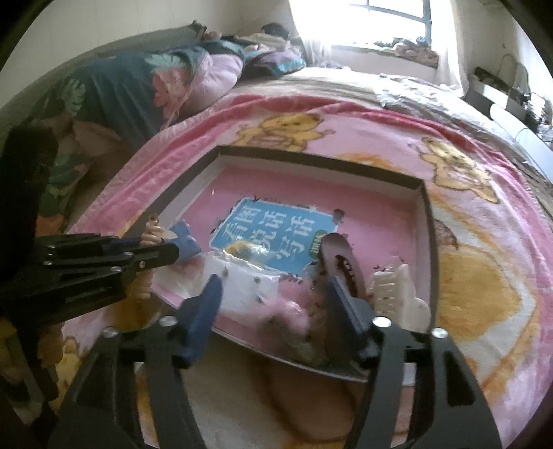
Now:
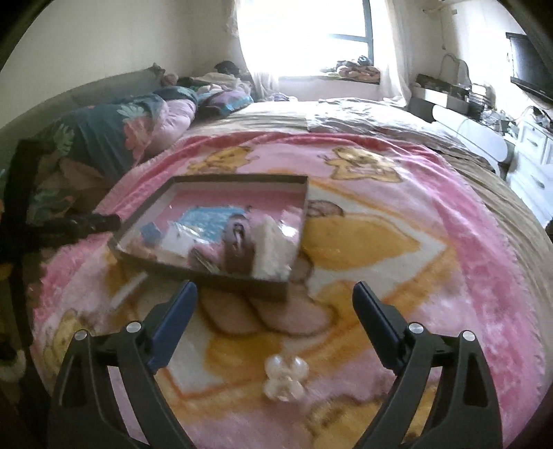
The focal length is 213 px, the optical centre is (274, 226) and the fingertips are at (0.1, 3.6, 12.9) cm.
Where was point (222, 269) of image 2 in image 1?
[315, 346]
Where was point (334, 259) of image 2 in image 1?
[454, 322]
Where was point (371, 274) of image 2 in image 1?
[486, 346]
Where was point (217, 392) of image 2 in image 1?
out of view
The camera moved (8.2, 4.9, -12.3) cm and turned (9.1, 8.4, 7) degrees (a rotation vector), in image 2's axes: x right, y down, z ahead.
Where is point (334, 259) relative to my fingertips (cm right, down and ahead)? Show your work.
In image 1: (454, 322)
Lens distortion: too large to triangulate
Estimated depth: about 26.3 cm
Right of the camera: about 7.7 cm
Down from the camera: about 4.2 cm
Offset = (right, down, depth) - fingertips = (7.7, 4.2, 26.3) - (0.1, 3.6, 12.9) = (7.6, 0.6, 13.4) cm
Between the fingers? no
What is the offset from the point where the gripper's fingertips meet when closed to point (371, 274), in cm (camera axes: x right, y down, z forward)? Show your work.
In image 1: (486, 346)
Lens distortion: too large to triangulate
Estimated depth: about 23.6 cm
Right of the camera: about 11.8 cm
Down from the camera: about 5.8 cm
Offset = (right, down, depth) - fingertips = (11.8, 5.8, 23.6) - (0.1, 3.6, 12.9) = (11.7, 2.2, 10.7) cm
Between the fingers? no
